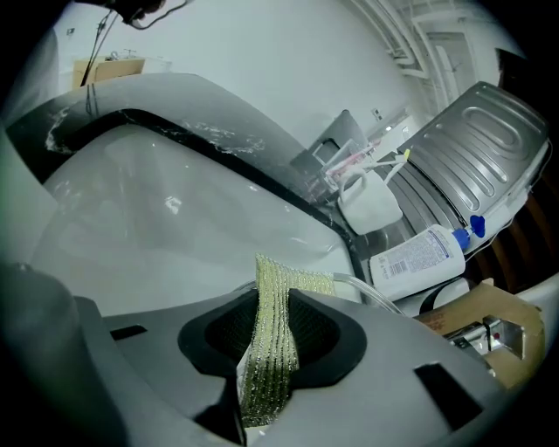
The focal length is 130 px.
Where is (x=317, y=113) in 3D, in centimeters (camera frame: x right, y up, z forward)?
(51.9, 142.8, 138.3)

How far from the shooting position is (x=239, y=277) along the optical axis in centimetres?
14.7

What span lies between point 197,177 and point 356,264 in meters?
0.230

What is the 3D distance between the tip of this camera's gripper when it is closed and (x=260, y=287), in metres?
0.008

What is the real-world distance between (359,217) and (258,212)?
17.2 cm

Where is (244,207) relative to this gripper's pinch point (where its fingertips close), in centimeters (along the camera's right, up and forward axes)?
(-2.8, 7.0, 3.0)

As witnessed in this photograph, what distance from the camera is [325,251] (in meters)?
0.218

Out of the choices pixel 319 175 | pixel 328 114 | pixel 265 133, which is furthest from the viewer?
pixel 328 114

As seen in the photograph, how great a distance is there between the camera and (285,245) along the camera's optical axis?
179 mm

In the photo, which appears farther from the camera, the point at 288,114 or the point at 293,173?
the point at 288,114

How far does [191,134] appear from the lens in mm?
81

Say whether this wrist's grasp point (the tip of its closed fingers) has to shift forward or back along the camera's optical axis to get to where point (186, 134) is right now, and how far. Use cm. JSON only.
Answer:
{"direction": "back", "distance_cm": 2.7}

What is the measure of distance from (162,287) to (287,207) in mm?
162

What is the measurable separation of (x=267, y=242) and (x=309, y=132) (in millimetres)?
1951

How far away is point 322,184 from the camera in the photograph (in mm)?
242

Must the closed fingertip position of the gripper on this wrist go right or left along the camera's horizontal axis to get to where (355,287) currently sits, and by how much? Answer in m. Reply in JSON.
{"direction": "right", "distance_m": 0.107}

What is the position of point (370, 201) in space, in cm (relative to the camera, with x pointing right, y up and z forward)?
(15.0, 3.6, 18.5)

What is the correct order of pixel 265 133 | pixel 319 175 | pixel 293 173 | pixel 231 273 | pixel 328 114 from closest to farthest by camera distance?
1. pixel 231 273
2. pixel 293 173
3. pixel 265 133
4. pixel 319 175
5. pixel 328 114

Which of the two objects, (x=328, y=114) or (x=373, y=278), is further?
(x=328, y=114)

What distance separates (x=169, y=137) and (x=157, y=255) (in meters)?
0.111

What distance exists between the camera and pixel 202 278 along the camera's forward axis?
0.420 ft

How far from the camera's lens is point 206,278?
13.1 cm

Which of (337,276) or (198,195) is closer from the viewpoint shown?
(198,195)

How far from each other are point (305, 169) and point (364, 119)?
2173 millimetres

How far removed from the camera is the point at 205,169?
0.342ft

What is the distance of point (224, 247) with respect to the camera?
5.72 inches

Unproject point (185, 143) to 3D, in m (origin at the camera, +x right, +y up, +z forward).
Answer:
(-0.075, 0.065, 0.085)
